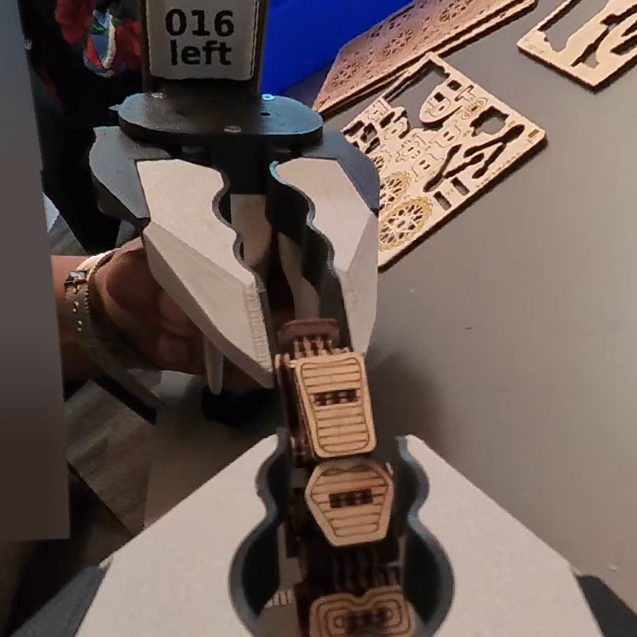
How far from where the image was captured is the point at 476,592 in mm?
82

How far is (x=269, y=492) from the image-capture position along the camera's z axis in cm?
11.2

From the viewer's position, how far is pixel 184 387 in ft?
1.22

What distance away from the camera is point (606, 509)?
0.17 metres

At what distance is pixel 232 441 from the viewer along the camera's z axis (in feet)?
0.99

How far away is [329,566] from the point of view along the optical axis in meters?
0.14
